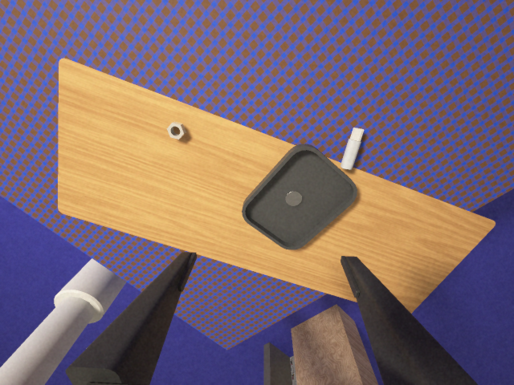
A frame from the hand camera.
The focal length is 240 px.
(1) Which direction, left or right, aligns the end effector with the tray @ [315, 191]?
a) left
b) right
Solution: b
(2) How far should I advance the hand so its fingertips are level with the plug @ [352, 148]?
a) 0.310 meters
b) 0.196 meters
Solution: b
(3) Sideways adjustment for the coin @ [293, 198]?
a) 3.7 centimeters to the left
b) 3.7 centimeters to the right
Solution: b
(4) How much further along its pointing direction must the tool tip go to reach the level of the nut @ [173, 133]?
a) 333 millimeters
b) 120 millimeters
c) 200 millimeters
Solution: c
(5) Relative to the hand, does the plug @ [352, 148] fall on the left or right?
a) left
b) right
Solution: b
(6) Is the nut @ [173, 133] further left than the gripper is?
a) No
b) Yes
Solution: b
